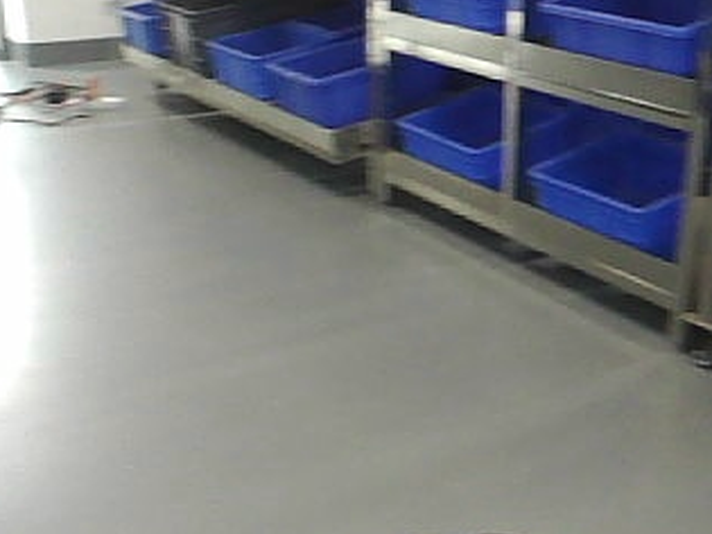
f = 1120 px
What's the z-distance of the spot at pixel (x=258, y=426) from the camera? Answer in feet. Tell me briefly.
It's 7 ft away.
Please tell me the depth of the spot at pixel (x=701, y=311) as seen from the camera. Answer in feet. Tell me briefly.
I'd estimate 8 ft.
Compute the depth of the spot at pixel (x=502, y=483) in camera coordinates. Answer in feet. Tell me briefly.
6 ft, roughly.
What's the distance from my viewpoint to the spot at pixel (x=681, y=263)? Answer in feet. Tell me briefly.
Maybe 8 ft.
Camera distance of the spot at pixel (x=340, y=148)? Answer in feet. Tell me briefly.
The depth is 11 ft.
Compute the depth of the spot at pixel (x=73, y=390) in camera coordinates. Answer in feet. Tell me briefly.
Roughly 8 ft.
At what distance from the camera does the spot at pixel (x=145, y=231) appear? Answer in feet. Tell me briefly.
Depth: 11 ft.
